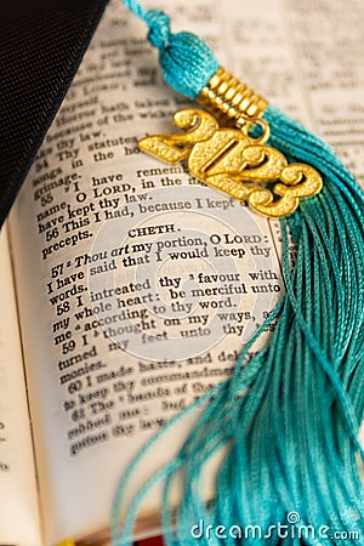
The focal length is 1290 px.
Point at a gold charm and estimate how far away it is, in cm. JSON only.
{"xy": [235, 161], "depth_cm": 21.6}
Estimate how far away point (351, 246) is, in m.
0.21
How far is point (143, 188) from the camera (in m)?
0.21
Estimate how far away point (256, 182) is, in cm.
21.7
